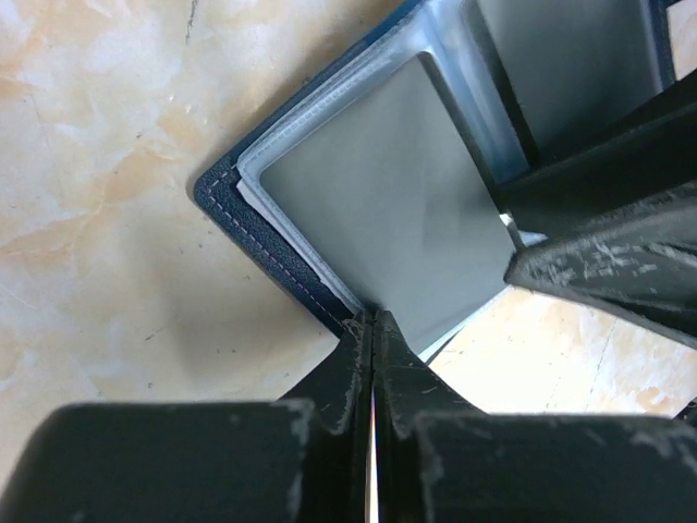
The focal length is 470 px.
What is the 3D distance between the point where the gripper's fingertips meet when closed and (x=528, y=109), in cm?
8.6

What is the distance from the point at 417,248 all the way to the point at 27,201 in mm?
101

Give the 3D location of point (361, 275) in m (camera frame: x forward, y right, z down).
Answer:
(0.143, 0.004, 0.004)

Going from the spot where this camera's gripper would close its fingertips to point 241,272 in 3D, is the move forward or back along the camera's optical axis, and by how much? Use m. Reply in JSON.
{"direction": "back", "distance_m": 0.019}

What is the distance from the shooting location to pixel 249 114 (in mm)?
121

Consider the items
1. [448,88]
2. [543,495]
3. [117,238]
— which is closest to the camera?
[543,495]

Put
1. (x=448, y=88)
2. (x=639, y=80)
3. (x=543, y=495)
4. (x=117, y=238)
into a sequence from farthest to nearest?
(x=639, y=80)
(x=448, y=88)
(x=117, y=238)
(x=543, y=495)

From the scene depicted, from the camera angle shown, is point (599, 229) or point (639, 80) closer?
point (599, 229)

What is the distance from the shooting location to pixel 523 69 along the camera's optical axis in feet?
0.48

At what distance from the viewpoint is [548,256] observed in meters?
0.12

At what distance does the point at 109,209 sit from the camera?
0.361 feet

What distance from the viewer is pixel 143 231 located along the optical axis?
0.12 meters

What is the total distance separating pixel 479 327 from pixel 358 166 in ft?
0.30

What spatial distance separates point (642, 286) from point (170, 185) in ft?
0.41

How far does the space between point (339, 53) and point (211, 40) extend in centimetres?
3.4

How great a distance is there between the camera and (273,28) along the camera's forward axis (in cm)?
11.9

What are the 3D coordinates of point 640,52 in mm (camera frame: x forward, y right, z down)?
(161, 104, -75)

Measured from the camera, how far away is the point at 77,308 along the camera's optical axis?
0.366 feet

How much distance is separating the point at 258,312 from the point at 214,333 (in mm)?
13

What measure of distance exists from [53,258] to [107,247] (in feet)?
0.04

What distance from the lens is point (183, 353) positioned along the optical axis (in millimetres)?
127

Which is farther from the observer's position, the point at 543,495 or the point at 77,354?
the point at 77,354

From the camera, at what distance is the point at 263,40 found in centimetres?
11.8

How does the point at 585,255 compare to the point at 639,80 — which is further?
the point at 639,80

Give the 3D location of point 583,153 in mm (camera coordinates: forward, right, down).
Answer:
(134, 69, -32)

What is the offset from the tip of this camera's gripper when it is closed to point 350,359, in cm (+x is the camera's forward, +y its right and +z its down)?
(-4.7, -0.7, 0.2)

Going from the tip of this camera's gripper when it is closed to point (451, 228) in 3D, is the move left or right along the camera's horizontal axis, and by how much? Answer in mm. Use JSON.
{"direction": "right", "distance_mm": 26}
